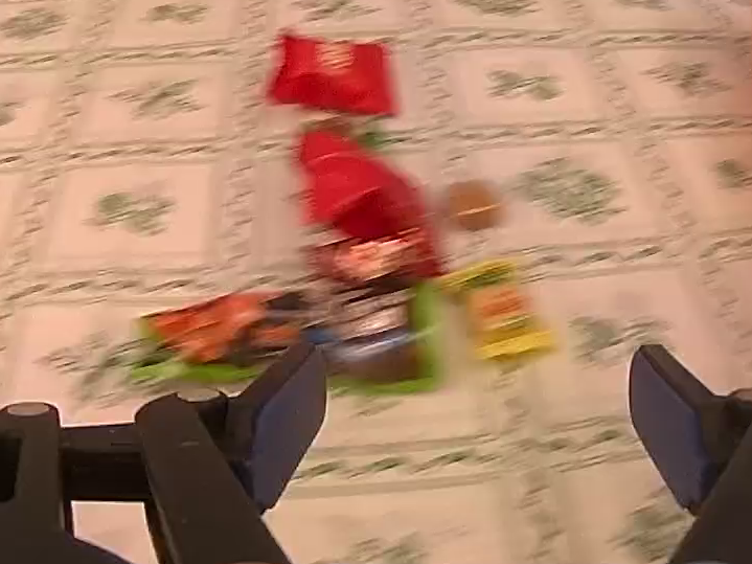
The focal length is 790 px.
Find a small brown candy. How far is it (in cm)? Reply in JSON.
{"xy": [475, 205], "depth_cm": 33.9}
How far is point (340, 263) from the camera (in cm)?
29.1
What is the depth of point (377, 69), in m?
0.406
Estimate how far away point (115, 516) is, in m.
0.217
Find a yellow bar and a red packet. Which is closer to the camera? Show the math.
Yellow bar: at (501, 320), depth ≈ 29.0 cm
Red packet: at (331, 74), depth ≈ 38.5 cm
Compare the depths: 29.0 < 38.5
Closer: yellow bar
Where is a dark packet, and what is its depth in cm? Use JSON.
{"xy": [376, 310], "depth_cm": 28.1}
